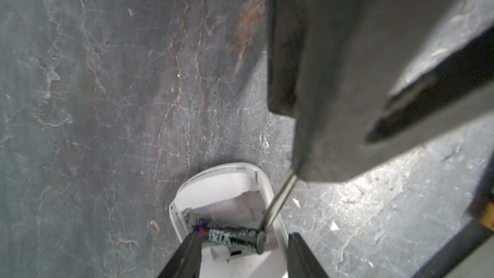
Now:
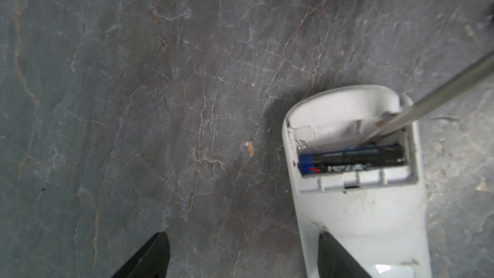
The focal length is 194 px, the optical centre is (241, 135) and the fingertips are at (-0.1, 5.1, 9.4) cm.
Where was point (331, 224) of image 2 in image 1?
out of view
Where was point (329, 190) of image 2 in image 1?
[218, 258]
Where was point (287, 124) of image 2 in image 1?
[174, 207]
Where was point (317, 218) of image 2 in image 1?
out of view
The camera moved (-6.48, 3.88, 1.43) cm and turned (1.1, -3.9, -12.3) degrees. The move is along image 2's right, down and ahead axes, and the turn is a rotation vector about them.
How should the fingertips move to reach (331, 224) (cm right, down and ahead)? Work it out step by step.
Same point in image 1: out of view, so can't triangulate
Estimated depth ~ 9.1 cm
Right of the camera ~ 4.2 cm
Down from the camera ~ 3.9 cm
From the fingertips = (right, down, depth) - fingertips = (4.2, 3.9, 9.1) - (-0.1, 5.1, 9.4) = (4.3, -1.2, -0.3) cm
Between the fingers? maybe
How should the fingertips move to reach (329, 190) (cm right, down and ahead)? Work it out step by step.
Same point in image 1: (218, 258)
Lens distortion: small
Corrected for the turn = (218, 258) rotated by (-1.1, 3.9, 12.3) degrees = (205, 256)
Shift in x = 205 - 329 = -124 px
Pixels from centre = 205 - 241 = -36 px
Depth = (focal length * move right - pixels from centre * move ahead) / shift = (194 * (-6.48) - (-36) * 1.43) / (-124) = (-1257.12 - (-51.48)) / (-124) = -1205.64 / (-124) = 9.7 cm
Right of the camera ~ 4.5 cm
Down from the camera ~ 2.6 cm
From the fingertips = (right, down, depth) - fingertips = (4.5, 2.6, 9.7) - (-0.1, 5.1, 9.4) = (4.6, -2.5, 0.3) cm
Between the fingers? no
